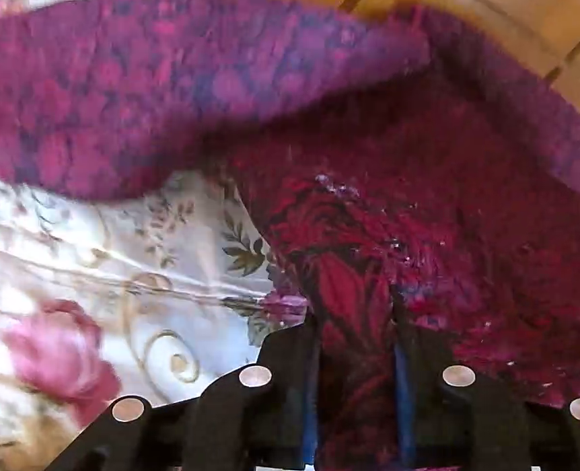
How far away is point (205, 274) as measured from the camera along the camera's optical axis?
234 millimetres

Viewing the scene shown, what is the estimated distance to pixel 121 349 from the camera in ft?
0.618

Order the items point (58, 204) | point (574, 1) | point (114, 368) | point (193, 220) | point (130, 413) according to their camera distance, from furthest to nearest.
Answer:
point (574, 1) → point (193, 220) → point (58, 204) → point (114, 368) → point (130, 413)

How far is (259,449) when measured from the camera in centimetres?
6.7

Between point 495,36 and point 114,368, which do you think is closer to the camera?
point 114,368

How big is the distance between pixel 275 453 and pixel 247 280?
0.180 meters

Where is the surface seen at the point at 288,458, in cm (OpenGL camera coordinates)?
(-0.2, -4.0, -6.7)

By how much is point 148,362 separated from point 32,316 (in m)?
0.063

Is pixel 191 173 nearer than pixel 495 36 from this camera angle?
Yes

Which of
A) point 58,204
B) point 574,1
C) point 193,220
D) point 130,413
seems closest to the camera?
point 130,413

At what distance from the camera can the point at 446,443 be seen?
0.063 meters

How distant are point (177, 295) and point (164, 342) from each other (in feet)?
0.096

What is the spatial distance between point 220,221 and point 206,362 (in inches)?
3.63

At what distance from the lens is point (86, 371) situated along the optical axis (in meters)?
0.174

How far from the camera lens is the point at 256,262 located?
0.255m

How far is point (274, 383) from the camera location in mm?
79

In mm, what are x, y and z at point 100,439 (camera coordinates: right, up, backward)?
(-35, -36, -62)

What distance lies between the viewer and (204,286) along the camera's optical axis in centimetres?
22.9

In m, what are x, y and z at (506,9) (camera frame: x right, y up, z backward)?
(0.306, 0.326, -0.476)

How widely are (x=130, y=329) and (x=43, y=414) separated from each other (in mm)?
65

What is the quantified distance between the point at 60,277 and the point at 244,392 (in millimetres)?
163

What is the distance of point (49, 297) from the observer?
18.5cm

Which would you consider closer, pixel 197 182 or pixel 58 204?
pixel 58 204
